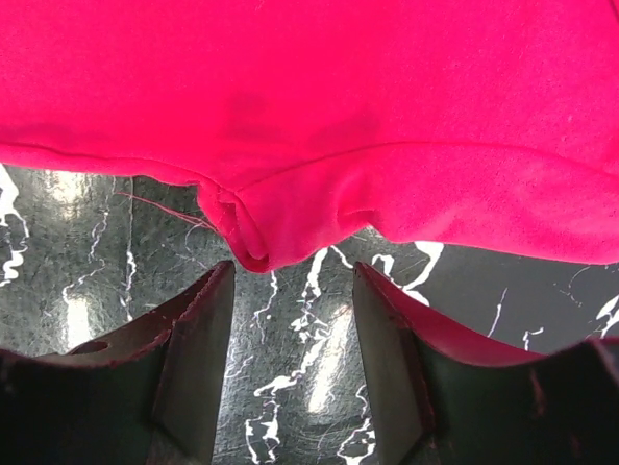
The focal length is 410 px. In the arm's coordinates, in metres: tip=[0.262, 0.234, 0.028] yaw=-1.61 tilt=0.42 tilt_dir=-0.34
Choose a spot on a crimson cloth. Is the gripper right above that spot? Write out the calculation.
Crimson cloth: at (431, 102)
Spot straight below the gripper: (285, 244)
Error right in the image ≈ 0.050 m
Error up in the image ≈ 0.057 m
Image right, in the arm's axes = (cos(yaw), sin(yaw)) = (cos(-1.61), sin(-1.61)) = (-0.039, -0.999)
Image up, in the arm's axes = (-sin(yaw), cos(yaw)) = (0.999, -0.039)
Move = error right × image right + error up × image up = 0.050 × (-0.039, -0.999) + 0.057 × (0.999, -0.039) = (0.055, -0.052) m
New position = tip + move = (0.262, 0.234) + (0.055, -0.052) = (0.317, 0.182) m
Distance to move = √(0.055² + (-0.052)²) = 0.076 m
Lined up (within 0.02 m)? 0.076 ≥ 0.02, so no
